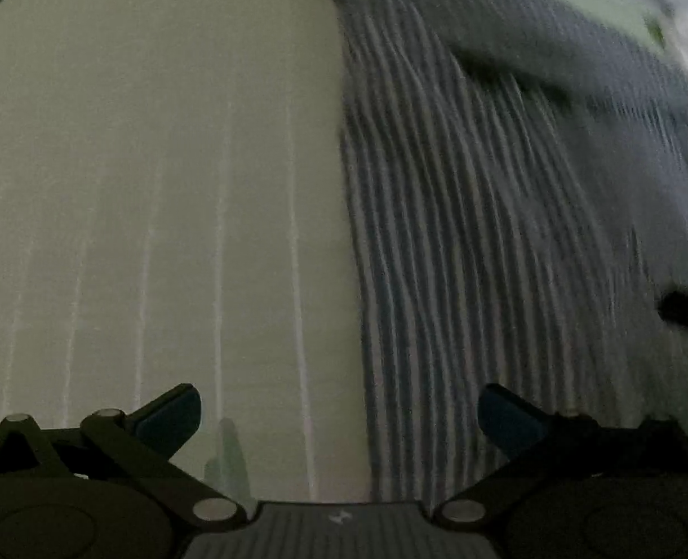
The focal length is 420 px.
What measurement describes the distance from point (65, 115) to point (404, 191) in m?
0.25

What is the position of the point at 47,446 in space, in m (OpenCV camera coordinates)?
(-0.063, 0.036, 0.068)

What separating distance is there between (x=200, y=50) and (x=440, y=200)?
22.3 cm

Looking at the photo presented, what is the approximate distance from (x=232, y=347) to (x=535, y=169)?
0.742 feet

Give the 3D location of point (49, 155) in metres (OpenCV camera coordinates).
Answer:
(-0.200, -0.082, 0.224)

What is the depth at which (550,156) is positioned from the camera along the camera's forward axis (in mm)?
274

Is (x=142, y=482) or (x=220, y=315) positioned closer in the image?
(x=142, y=482)

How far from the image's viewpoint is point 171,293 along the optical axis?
202 millimetres

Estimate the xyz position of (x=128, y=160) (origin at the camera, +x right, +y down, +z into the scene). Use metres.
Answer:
(-0.135, -0.073, 0.231)

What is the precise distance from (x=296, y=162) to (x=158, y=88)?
0.412ft

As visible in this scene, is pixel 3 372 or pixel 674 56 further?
pixel 674 56

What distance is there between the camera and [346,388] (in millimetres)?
196

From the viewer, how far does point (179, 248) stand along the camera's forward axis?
0.21m

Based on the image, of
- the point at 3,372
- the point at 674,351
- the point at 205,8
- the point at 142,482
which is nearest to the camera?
the point at 142,482

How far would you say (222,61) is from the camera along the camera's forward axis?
0.922ft

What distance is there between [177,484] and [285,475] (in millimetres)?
122

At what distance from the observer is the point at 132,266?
20.4 cm

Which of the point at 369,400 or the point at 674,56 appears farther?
the point at 674,56

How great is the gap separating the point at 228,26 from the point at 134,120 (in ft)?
0.43

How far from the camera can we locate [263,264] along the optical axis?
217 mm

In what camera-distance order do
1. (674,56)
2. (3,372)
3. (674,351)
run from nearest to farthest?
1. (3,372)
2. (674,351)
3. (674,56)

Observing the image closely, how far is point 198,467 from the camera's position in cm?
16.9

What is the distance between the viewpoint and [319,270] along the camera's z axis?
22.0cm
